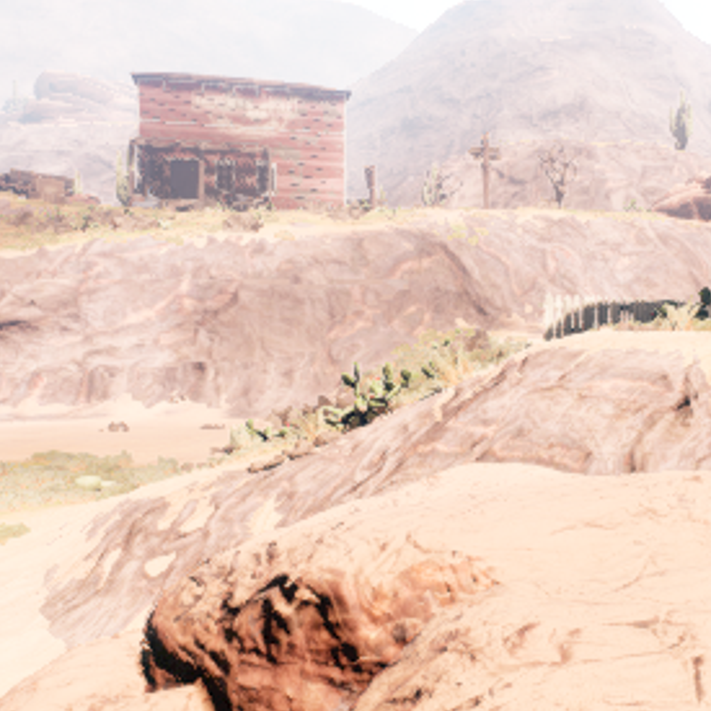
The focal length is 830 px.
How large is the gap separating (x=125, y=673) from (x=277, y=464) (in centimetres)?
385

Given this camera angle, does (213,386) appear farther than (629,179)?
No

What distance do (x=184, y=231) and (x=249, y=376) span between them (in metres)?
7.06

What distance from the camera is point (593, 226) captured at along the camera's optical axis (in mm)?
29388

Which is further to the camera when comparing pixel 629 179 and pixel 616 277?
pixel 629 179

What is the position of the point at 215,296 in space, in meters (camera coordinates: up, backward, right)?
(1.81, -25.98, -3.98)

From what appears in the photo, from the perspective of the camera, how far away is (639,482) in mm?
3537

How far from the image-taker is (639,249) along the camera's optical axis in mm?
28247

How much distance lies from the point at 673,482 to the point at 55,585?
20.6ft

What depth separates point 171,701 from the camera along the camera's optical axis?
3.33 m

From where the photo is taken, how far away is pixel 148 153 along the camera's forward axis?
4266cm

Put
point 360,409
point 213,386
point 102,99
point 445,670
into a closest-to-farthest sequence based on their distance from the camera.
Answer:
point 445,670
point 360,409
point 213,386
point 102,99

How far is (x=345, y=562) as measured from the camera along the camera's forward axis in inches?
121

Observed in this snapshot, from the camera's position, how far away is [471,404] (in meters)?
5.90

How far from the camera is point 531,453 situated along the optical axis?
4.98 m

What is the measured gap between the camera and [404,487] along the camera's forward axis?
517 cm

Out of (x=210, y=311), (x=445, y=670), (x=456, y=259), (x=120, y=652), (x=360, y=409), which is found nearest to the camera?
(x=445, y=670)

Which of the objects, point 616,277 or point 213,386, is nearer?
point 213,386

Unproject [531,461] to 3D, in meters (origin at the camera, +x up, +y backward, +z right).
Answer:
(-0.64, -4.93, 1.09)

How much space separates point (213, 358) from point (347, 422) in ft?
55.5

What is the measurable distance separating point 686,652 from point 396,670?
755 mm

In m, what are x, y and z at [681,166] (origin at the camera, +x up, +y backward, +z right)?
(12.53, -51.89, 21.64)

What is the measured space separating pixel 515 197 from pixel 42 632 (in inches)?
2019
